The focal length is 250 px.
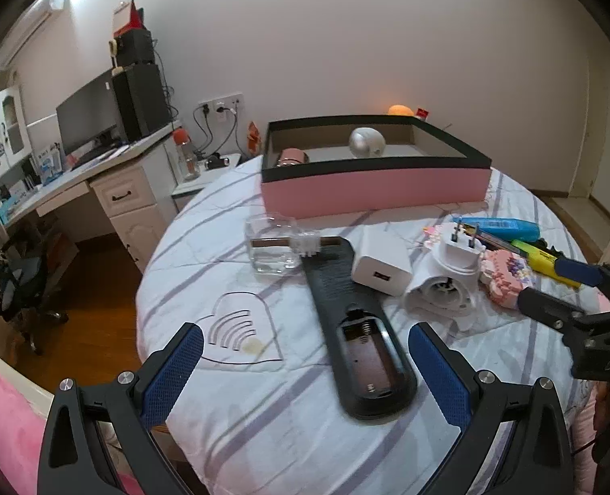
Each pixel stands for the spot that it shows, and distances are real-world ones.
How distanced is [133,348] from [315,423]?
1180 millimetres

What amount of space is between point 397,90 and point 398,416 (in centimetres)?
151.6

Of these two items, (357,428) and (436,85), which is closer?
(357,428)

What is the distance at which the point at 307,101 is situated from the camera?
1.18m

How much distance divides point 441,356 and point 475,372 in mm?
16

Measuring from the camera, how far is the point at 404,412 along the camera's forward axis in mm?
104

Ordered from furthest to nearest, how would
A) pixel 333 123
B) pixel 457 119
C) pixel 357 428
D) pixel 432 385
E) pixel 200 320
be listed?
pixel 457 119, pixel 333 123, pixel 200 320, pixel 357 428, pixel 432 385

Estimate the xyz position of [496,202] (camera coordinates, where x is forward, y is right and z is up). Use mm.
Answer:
(257, 256, 62)

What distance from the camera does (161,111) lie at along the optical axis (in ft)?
3.14

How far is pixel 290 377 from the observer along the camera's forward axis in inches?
5.11

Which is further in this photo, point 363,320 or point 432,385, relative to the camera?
point 363,320

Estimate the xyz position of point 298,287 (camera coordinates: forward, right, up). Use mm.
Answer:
(184, -5, -30)

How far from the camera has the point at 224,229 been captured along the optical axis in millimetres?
249

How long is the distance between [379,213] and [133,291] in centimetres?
143.5

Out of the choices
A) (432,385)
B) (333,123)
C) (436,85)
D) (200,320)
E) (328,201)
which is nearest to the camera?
(432,385)

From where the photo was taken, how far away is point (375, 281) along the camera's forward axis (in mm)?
165

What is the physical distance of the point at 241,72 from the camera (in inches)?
40.45

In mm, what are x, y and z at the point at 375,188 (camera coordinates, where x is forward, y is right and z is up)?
(244, 72, 61)

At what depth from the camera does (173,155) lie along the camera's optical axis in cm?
101.6

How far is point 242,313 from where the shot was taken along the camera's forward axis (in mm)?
167

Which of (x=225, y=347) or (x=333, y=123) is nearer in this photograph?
(x=225, y=347)

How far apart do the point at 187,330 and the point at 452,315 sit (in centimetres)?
16.6

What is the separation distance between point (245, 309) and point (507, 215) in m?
0.31
